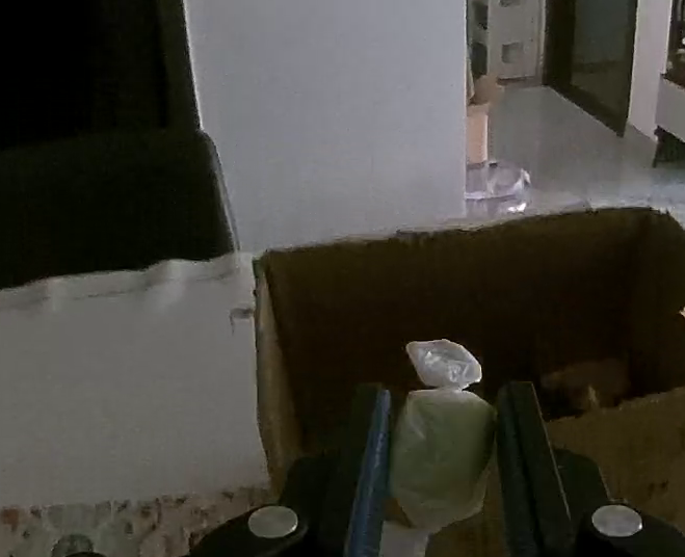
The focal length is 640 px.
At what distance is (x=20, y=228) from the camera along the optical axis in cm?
65.1

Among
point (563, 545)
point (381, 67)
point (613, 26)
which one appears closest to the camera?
point (563, 545)

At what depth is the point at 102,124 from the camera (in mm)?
1436

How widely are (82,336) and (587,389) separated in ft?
1.401

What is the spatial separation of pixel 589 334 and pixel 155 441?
0.308 meters

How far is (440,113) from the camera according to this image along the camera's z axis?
1408 millimetres

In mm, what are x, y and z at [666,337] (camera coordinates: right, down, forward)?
(191, 37, 345)

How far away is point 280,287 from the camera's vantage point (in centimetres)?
34.2

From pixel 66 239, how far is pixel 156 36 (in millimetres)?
789

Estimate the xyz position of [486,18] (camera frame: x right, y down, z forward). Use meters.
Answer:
(0.770, -1.439, 3.260)

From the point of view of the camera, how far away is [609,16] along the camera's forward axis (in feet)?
8.721

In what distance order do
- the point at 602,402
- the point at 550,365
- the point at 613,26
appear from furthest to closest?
1. the point at 613,26
2. the point at 550,365
3. the point at 602,402

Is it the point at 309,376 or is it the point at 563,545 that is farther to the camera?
the point at 309,376

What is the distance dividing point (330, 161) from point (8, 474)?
44.03 inches

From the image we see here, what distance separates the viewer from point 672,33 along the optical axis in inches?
83.29

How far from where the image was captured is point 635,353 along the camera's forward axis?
383 millimetres

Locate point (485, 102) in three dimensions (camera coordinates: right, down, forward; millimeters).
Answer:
(428, -534, 1852)

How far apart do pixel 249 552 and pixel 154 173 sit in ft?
2.054

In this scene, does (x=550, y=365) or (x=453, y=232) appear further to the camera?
(x=550, y=365)

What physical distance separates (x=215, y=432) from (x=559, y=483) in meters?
0.379

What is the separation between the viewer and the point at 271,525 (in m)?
0.085

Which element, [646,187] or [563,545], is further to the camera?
[646,187]

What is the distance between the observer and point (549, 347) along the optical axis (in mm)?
387
